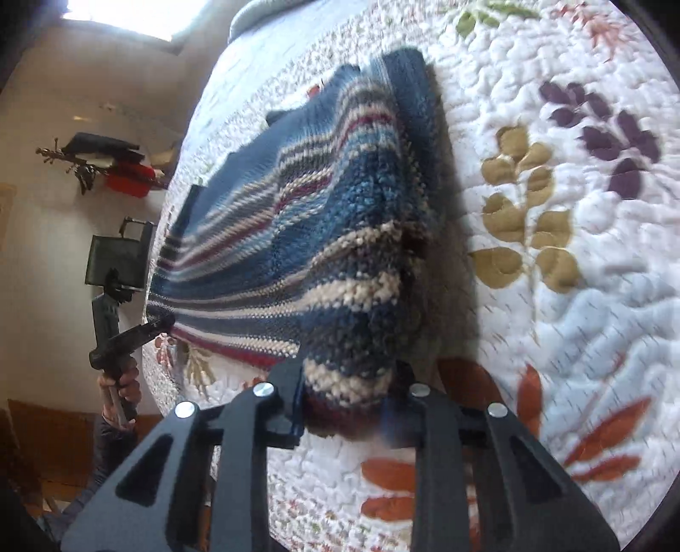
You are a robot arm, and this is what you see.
> Is pixel <336, 484> more remote from the camera than pixel <154, 170>? Return JSON.
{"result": false}
> closest to cam between pixel <328, 362> and pixel <281, 301>? Return JSON.
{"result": "pixel <328, 362>"}
> closer to camera: pixel <410, 203> or pixel <466, 444>? Return JSON.
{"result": "pixel <466, 444>"}
> Under 230mm from the camera, pixel <385, 139>? Return JSON.
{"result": true}
> How far is pixel <466, 444> from pixel <328, 362>, in millimeters? Return JSON.
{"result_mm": 55}
> How long would a straight line from pixel <154, 170> to pixel <385, 139> be, in millimeters? Return JSON.
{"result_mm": 2475}
